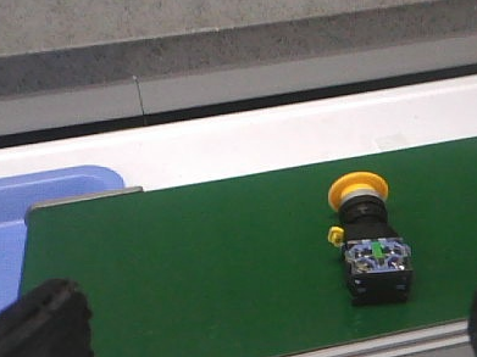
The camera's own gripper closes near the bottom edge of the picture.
Determine the left-right offset of the green tray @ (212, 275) from the fingertips. Tell me briefly.
For the green tray: 3.7 cm to the left.
If the end effector travels 48 cm straight along where it's pointed, does it stop short of the green tray?
no
